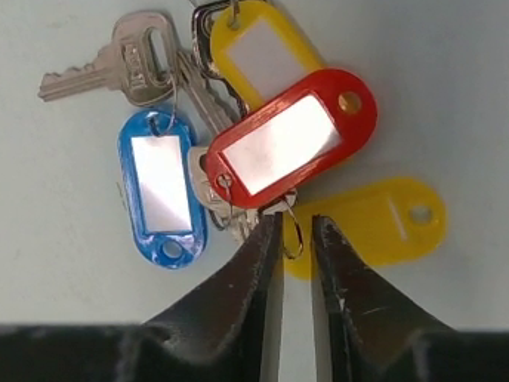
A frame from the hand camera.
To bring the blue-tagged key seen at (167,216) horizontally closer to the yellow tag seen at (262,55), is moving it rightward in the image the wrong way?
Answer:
no
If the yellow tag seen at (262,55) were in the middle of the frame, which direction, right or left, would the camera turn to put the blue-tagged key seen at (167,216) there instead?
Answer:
left
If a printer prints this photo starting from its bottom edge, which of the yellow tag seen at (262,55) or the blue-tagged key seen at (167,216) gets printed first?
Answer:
the blue-tagged key
